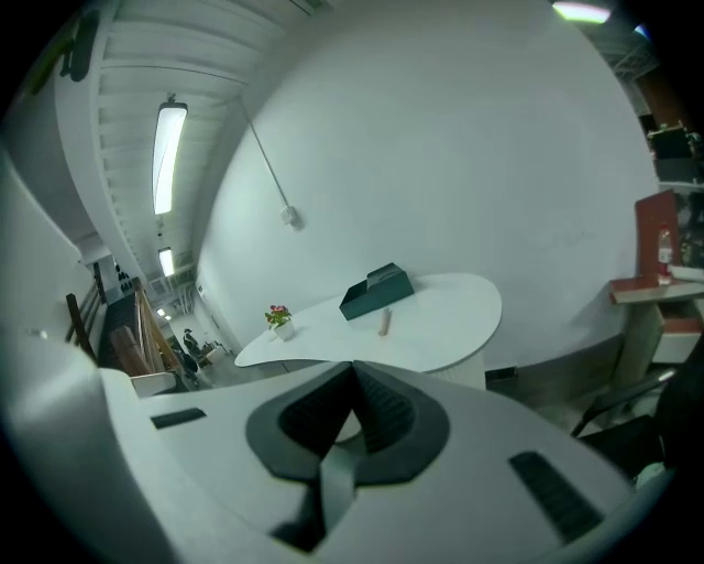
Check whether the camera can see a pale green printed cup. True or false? false
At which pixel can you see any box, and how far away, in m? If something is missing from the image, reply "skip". column 376, row 290, 0.53 m
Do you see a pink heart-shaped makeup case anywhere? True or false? false
